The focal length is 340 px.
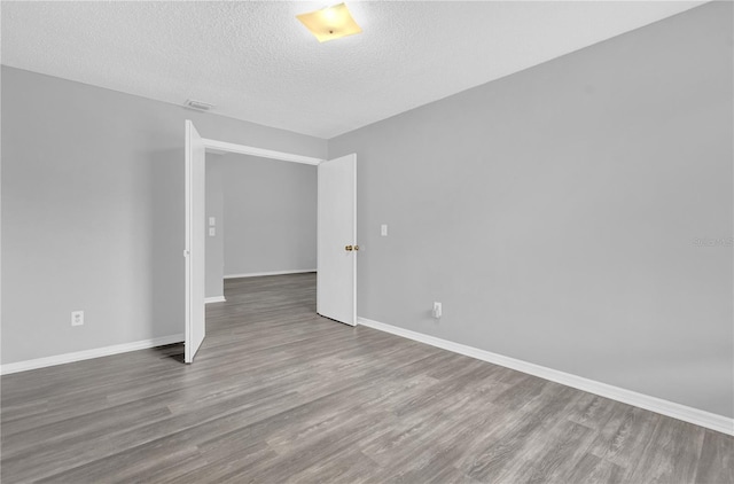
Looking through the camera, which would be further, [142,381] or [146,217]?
[146,217]

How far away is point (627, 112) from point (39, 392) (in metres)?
4.44

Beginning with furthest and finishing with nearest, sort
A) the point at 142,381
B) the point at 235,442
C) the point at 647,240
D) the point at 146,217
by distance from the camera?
the point at 146,217, the point at 142,381, the point at 647,240, the point at 235,442

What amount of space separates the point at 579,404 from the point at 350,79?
2.99 m

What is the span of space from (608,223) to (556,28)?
52.2 inches

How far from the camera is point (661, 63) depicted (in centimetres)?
213

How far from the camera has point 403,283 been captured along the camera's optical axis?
3770mm

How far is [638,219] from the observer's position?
222 centimetres

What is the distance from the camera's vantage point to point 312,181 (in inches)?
366

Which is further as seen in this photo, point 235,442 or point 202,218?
point 202,218

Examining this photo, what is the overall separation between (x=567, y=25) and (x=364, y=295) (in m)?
3.17

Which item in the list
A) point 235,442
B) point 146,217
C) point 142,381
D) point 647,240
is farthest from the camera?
point 146,217

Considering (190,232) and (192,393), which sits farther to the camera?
(190,232)

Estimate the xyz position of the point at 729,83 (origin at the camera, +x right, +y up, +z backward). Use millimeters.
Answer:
(2035, 890, -1913)

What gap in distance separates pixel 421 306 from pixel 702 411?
6.99ft

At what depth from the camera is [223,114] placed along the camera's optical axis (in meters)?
3.76

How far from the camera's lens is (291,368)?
2826 mm

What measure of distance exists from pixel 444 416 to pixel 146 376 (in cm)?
227

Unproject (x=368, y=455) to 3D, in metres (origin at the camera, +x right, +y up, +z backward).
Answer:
(0.01, -1.08, -1.72)

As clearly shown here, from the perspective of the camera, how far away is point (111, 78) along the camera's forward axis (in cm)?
292

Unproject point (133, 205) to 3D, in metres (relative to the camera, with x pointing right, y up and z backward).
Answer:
(-2.24, 0.35, -3.27)

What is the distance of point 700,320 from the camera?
6.63 feet

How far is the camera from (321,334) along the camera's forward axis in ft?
12.4
